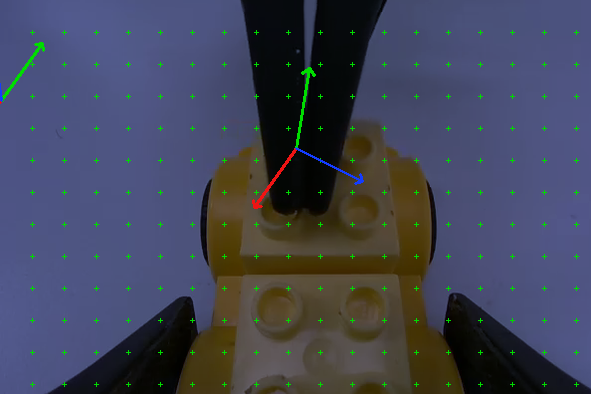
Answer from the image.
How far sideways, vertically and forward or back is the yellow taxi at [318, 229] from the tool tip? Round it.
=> left by 0 cm; up by 3 cm; back by 0 cm
